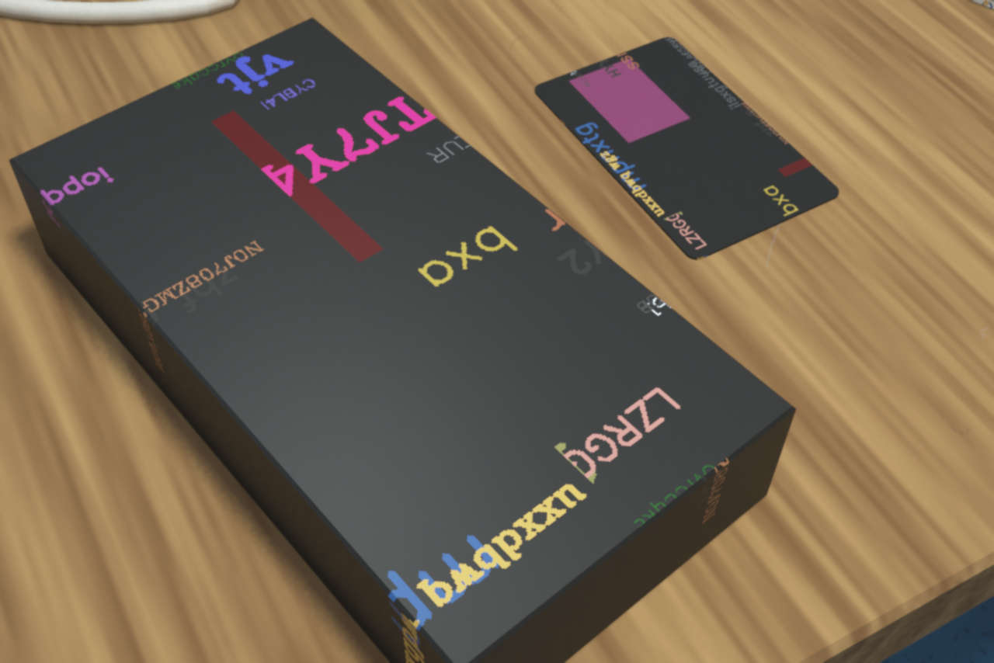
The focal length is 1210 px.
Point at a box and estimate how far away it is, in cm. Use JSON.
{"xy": [403, 352], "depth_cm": 26.6}
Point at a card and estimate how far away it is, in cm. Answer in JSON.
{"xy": [686, 147], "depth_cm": 36.2}
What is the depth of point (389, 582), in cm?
23.0
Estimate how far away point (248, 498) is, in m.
0.28
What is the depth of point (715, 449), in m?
0.25
